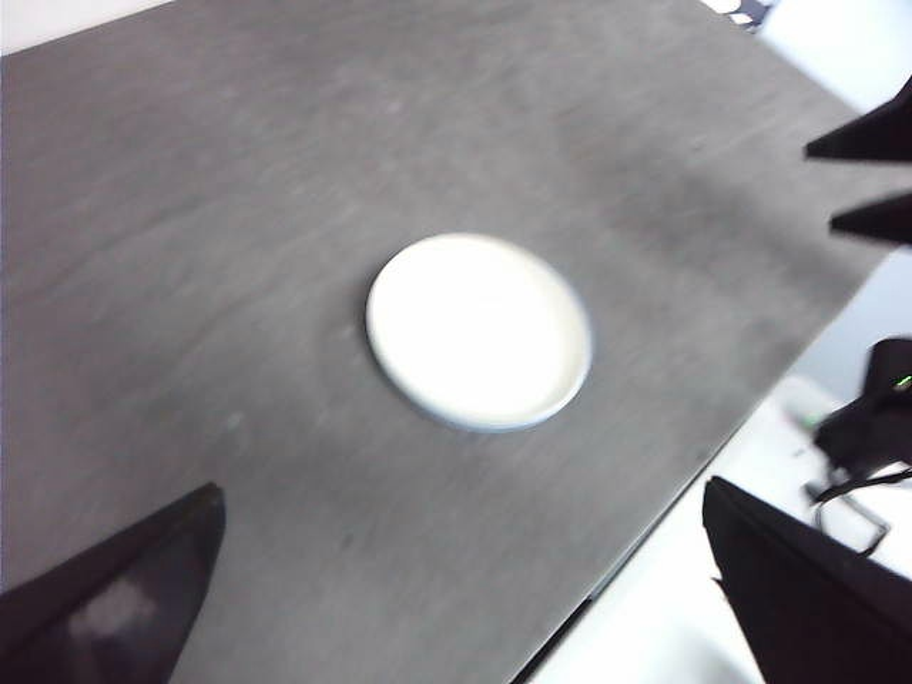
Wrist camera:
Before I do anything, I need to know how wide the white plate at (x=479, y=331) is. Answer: The physical width of the white plate at (x=479, y=331) comes out to 207 mm.
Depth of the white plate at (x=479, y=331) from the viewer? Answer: The depth of the white plate at (x=479, y=331) is 598 mm.
